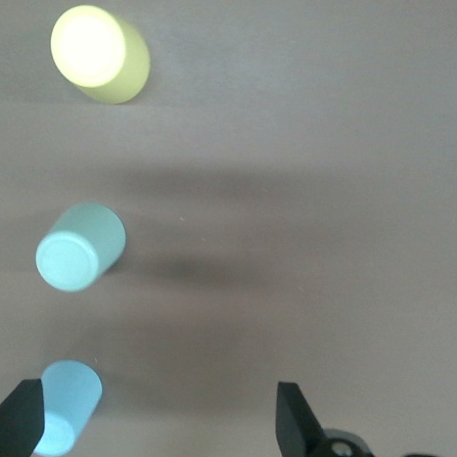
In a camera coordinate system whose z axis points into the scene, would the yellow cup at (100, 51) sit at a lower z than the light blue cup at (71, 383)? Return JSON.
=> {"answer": "yes"}
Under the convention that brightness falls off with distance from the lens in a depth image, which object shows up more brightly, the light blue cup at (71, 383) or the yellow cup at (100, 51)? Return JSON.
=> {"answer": "the yellow cup"}
